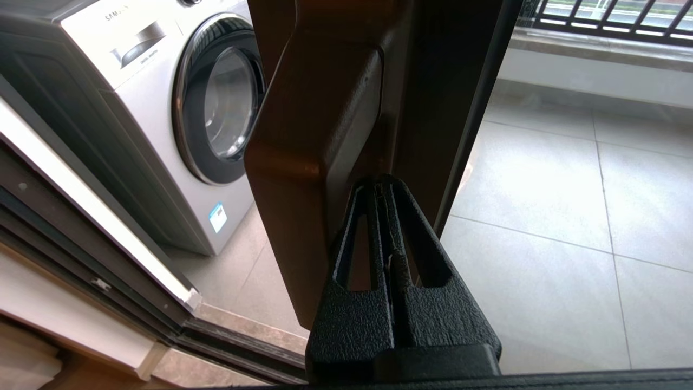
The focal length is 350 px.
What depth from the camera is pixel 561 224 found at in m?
1.305

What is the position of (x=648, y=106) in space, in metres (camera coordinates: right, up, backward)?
(1.375, 0.412, -1.596)

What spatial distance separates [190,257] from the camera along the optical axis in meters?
1.278

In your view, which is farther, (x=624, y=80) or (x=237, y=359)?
(x=624, y=80)

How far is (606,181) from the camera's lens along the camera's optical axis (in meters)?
1.404

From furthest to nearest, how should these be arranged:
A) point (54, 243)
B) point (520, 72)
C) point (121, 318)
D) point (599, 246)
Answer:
point (520, 72) → point (599, 246) → point (121, 318) → point (54, 243)

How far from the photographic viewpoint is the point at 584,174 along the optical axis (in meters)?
1.431

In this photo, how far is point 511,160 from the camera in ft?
4.873

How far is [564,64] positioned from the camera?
63.28 inches

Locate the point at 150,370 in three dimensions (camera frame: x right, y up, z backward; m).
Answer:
(-0.566, -0.494, -0.981)

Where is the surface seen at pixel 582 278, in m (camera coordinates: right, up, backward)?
(0.790, -0.281, -1.179)

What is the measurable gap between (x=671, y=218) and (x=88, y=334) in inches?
73.29

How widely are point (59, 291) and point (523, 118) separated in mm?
1747

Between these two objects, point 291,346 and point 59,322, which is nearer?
point 59,322

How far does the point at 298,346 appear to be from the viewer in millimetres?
1074

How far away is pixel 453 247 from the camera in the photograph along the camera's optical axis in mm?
1253

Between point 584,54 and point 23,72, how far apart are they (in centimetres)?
195.9

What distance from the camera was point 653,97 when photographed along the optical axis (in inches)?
61.67

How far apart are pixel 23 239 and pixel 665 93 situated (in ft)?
7.266

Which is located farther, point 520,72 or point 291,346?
point 520,72

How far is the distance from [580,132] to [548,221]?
20.66 inches

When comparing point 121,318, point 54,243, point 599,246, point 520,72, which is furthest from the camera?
point 520,72

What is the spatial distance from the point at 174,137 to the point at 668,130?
1961 millimetres
